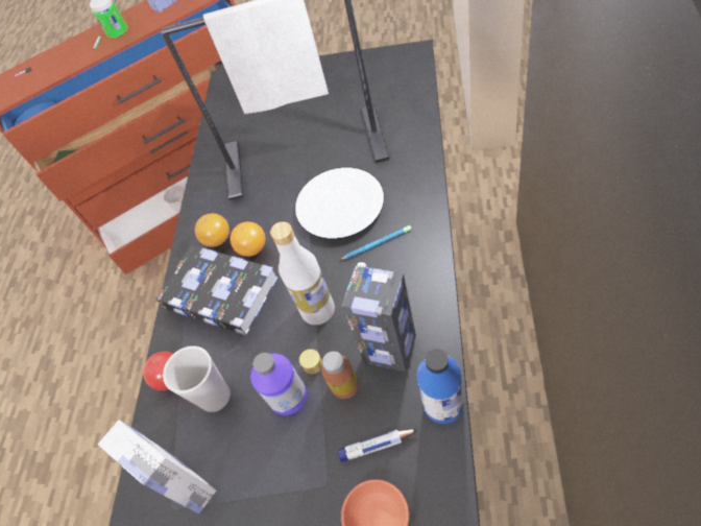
- the surface at [171, 348] camera depth (inches): 41.2
- range to the cup at [192, 374] (inches): 37.4
- distance camera to the cylinder at [311, 361] (inches): 37.5
- additional distance the pen at [377, 243] beyond the bottle at [339, 375] (inches): 8.1
- depth to the surface at [168, 282] (inches): 42.8
- the surface at [282, 254] depth value (inches): 34.4
